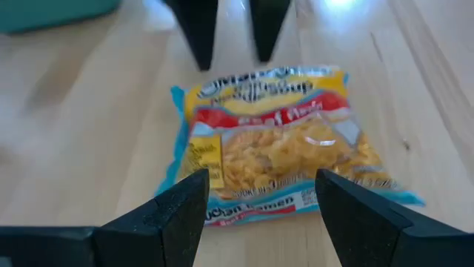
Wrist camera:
Along the gripper's pointing direction, how far is the fingertip plane from the ramen packet located at <270, 129>?
Answer:
4.2 centimeters.
how far left-right is the ramen packet located at <270, 129> relative to the hand
Answer:
Right by 0.9 centimeters.
Tool frame: the ramen packet located at <270, 129>'s up/down offset from the tool axis?
Answer:
Up by 0.9 centimeters.
